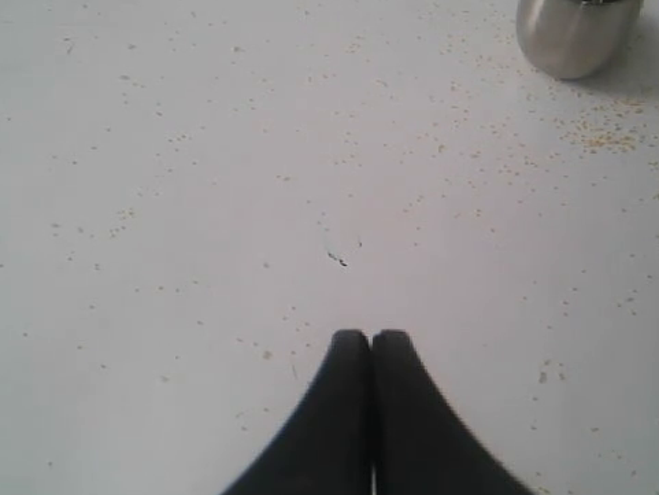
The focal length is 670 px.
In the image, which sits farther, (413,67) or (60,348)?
(413,67)

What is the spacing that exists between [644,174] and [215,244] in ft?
0.879

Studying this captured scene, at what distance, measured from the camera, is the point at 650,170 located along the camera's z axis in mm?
413

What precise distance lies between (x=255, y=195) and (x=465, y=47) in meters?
0.183

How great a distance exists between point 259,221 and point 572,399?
0.204m

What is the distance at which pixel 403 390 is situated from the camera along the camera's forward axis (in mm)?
95

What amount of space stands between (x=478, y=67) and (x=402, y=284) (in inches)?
6.70

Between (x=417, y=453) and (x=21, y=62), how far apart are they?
1.606 feet

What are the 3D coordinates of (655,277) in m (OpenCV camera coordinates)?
(0.187, 0.017, 0.383)

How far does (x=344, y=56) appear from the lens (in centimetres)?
46.8

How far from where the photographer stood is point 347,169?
16.85 inches

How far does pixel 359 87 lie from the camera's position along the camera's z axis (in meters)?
0.456

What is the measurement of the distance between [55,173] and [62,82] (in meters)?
0.075

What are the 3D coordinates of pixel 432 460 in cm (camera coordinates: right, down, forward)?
(1.2, 2.4, 7.8)

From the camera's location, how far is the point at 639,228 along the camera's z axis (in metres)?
0.397

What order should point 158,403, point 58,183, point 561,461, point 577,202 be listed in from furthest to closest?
point 58,183 → point 577,202 → point 158,403 → point 561,461

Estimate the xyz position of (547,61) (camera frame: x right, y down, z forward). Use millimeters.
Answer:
(143, -122, 431)

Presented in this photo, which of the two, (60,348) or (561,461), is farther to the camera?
(60,348)

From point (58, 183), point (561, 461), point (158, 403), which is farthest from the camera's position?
point (58, 183)

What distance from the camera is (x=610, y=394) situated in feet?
1.173

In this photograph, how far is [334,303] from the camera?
1.279 feet

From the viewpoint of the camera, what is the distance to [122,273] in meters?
0.406

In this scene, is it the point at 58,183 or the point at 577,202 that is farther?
the point at 58,183
